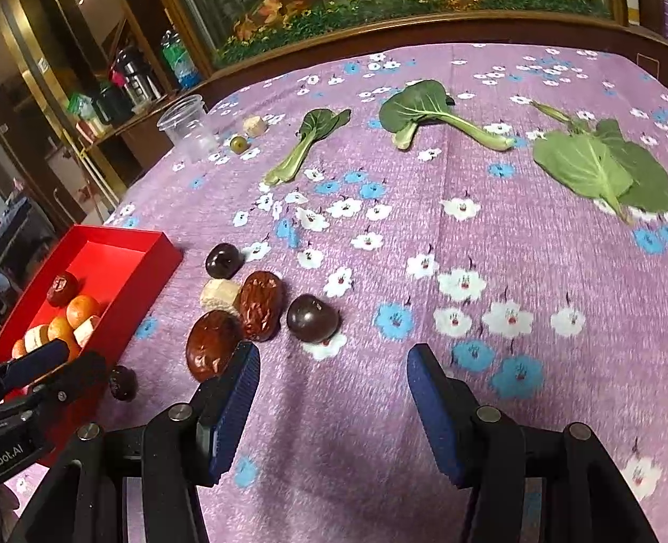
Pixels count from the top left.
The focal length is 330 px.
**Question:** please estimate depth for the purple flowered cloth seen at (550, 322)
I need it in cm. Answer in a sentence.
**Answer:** From the viewpoint of this photo, the purple flowered cloth seen at (550, 322) is 14.4 cm away.

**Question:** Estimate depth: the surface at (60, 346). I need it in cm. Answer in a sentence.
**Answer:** The surface at (60, 346) has a depth from the camera of 16.8 cm.

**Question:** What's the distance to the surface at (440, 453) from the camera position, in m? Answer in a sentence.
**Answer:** The z-distance from the camera to the surface at (440, 453) is 0.075 m.

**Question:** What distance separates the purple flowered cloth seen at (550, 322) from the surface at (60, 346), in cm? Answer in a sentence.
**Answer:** The direct distance between the purple flowered cloth seen at (550, 322) and the surface at (60, 346) works out to 31.0 cm.

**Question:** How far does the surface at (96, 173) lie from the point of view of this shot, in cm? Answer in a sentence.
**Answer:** The z-distance from the camera to the surface at (96, 173) is 168.6 cm.

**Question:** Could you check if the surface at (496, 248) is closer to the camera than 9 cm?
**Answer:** no

